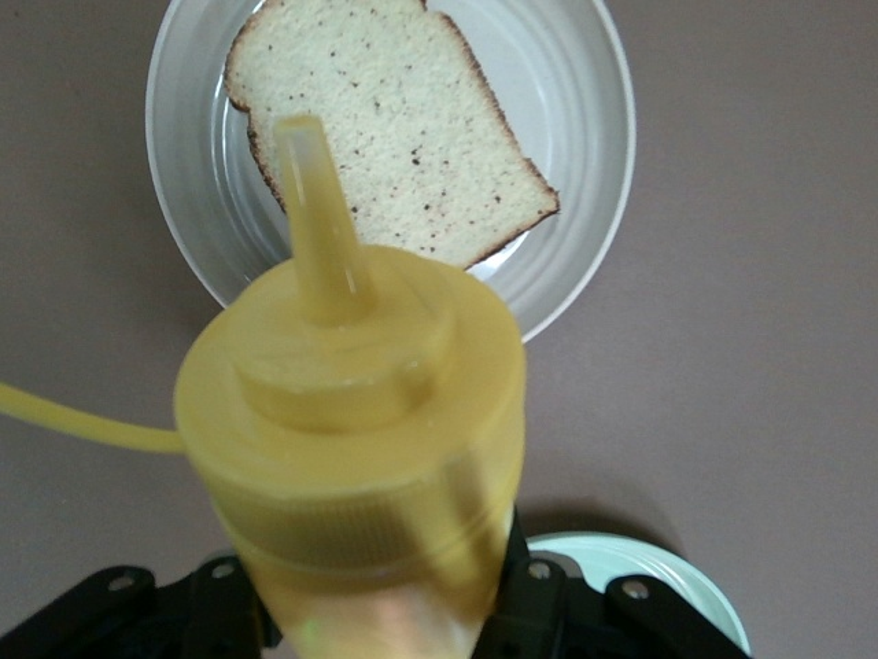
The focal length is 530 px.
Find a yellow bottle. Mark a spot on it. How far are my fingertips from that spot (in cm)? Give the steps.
Where the fingertips would meet: at (407, 525), depth ≈ 16.4 cm
Yellow bottle: at (349, 401), depth ≈ 7.8 cm
Forward = object depth − fingertip depth = 7.8 − 16.4 = -8.6 cm
Right of the fingertips ≈ -0.3 cm
Down from the fingertips ≈ -4.9 cm
Distance = √(forward² + right² + down²) = √((-8.6)² + (-0.3)² + (-4.9)²) = 9.9 cm
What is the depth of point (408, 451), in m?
0.078
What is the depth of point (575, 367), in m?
0.266
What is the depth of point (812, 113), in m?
0.252
